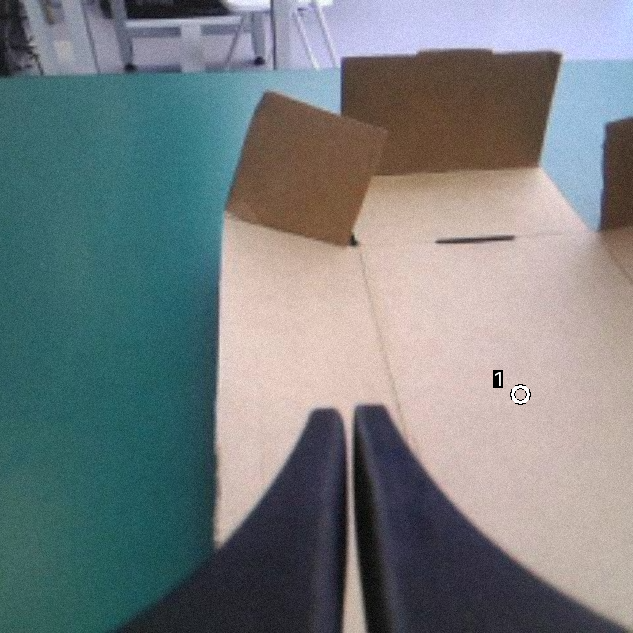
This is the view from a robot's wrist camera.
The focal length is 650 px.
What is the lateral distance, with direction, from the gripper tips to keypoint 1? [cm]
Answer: right by 10 cm
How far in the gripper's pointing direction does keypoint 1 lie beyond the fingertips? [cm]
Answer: about 22 cm
